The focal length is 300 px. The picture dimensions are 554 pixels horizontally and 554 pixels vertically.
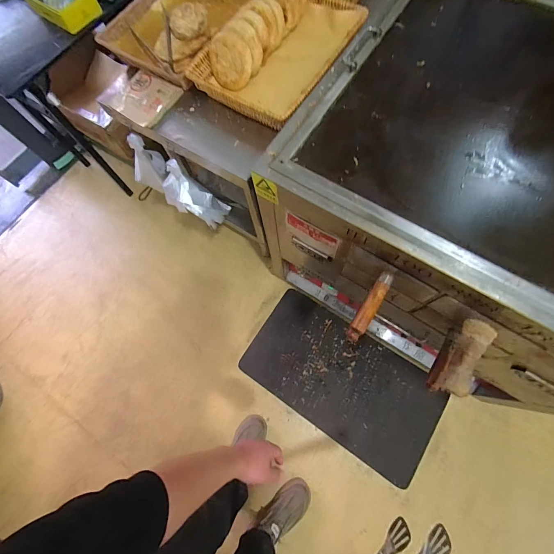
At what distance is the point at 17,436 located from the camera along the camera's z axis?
124.7cm

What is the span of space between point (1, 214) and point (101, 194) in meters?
0.58

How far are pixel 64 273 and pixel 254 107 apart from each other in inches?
54.50

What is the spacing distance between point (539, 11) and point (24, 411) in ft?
6.89

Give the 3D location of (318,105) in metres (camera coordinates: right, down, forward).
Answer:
(0.089, -0.364, 0.624)

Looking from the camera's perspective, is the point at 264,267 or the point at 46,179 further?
the point at 46,179

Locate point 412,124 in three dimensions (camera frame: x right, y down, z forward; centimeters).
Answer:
(28.1, -31.7, 61.5)

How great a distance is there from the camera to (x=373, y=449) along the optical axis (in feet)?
3.82

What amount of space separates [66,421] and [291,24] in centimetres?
160.3

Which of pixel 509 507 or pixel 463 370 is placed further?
pixel 509 507

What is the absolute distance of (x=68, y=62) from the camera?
1402mm

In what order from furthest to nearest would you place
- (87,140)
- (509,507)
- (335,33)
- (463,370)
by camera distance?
(87,140) → (509,507) → (335,33) → (463,370)

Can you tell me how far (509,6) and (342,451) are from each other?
1.40 metres

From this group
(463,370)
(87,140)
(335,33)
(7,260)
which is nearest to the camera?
(463,370)

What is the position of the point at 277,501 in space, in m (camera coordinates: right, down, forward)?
(0.001, 0.763, 1.082)

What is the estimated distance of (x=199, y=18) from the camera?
741mm

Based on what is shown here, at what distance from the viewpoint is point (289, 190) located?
0.59 meters

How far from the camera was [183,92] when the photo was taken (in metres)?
0.75

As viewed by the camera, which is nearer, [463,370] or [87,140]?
[463,370]

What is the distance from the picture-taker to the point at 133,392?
129.2 centimetres

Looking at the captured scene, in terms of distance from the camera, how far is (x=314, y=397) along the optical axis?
123.1cm

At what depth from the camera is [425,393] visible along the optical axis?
46.49 inches

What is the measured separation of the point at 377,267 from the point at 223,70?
57.8 cm
